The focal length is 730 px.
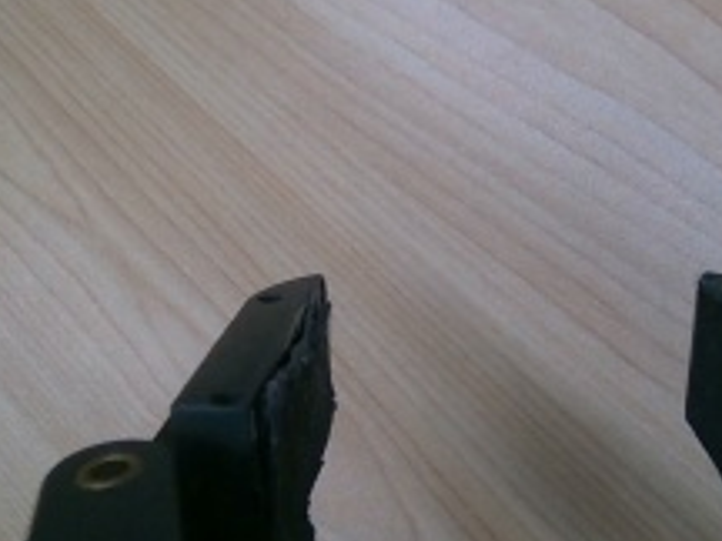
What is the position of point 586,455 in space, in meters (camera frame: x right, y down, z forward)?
(0.044, 0.036, 0.136)

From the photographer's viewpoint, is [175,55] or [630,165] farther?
[175,55]

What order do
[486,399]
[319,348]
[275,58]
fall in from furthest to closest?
1. [275,58]
2. [486,399]
3. [319,348]

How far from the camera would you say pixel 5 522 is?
16.0cm

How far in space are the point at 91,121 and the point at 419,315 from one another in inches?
3.66

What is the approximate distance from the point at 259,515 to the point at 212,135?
0.385 feet

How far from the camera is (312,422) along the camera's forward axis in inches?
3.43

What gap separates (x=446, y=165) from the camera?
158 mm

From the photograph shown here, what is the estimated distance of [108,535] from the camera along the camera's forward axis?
61 mm

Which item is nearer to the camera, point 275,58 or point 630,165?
point 630,165

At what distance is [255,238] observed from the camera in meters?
0.163

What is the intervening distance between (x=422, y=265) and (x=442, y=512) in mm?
50

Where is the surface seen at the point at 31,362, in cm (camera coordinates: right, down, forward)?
(-7.1, 2.0, 16.8)

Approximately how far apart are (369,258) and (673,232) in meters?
0.064

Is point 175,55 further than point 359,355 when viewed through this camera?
Yes

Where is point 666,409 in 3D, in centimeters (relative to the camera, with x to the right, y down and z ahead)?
(5.9, 2.7, 13.5)

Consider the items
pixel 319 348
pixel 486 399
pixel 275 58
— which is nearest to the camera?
pixel 319 348

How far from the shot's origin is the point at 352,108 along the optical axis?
0.167 metres

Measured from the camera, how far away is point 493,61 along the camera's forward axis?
0.531 ft

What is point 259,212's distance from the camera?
0.165 metres

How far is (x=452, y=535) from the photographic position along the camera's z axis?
0.453 ft

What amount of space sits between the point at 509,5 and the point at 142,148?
9.1 centimetres

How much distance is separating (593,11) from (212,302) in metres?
0.107
